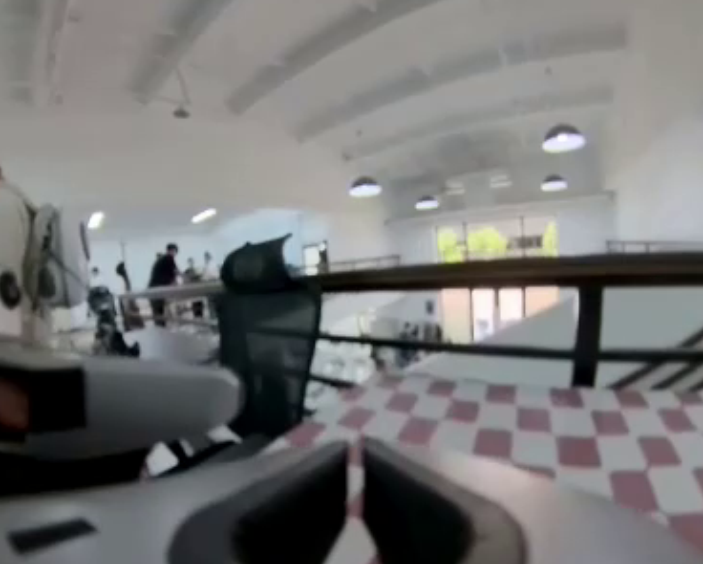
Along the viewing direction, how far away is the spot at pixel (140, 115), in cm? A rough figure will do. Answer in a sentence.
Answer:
From where the picture was taken, the spot at pixel (140, 115) is about 343 cm away.
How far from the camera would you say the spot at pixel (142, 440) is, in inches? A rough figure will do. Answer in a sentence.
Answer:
The camera sees the spot at pixel (142, 440) at a depth of 3 in.
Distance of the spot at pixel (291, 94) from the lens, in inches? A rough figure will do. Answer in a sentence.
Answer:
The z-distance from the camera to the spot at pixel (291, 94) is 161 in.
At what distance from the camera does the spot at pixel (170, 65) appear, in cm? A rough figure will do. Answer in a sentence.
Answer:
The distance from the camera to the spot at pixel (170, 65) is 266 cm.
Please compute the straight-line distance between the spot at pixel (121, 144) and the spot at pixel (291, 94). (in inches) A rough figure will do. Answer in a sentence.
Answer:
The direct distance between the spot at pixel (121, 144) and the spot at pixel (291, 94) works out to 105 in.
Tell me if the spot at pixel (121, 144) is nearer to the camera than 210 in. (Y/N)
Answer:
Y
